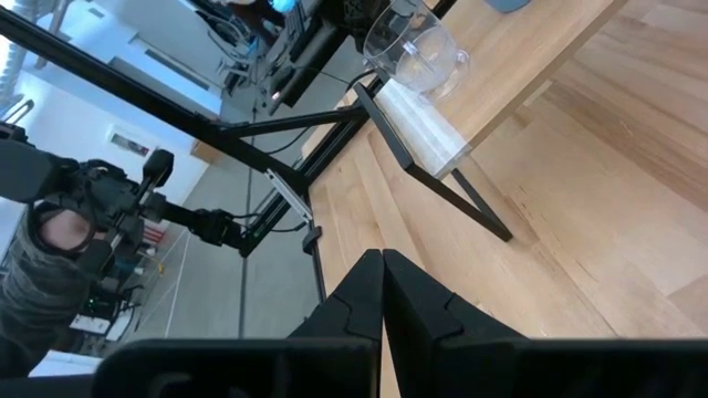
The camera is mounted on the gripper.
In the depth comparison of the spot at (x=410, y=342) and the spot at (x=547, y=170), the closer one is the spot at (x=410, y=342).
The range from the camera to the spot at (x=397, y=247) is 541 millimetres.
The spot at (x=208, y=42) has a depth from the camera of 4846 millimetres.
The range from the camera to the spot at (x=637, y=280) is 300 millimetres.
With the spot at (x=597, y=194) set to zero depth, the spot at (x=505, y=198) sits at 80 millimetres.
The 3D distance between the spot at (x=637, y=280) and the spot at (x=208, y=42) comes to 5518 millimetres.
